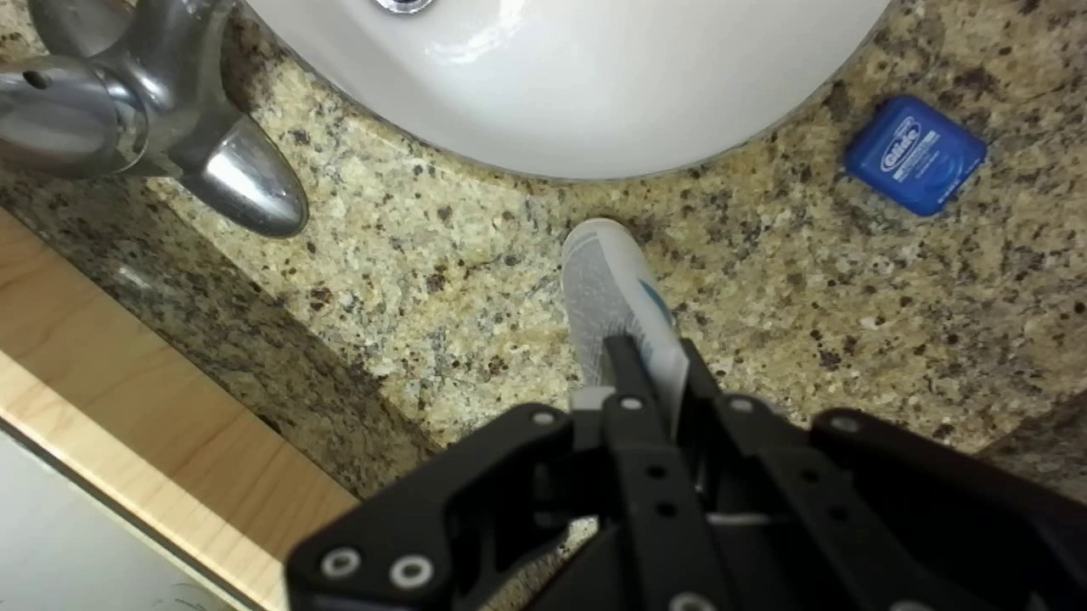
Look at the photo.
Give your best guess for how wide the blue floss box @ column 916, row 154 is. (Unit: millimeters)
about 50 mm
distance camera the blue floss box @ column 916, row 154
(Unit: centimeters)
about 28.4 cm
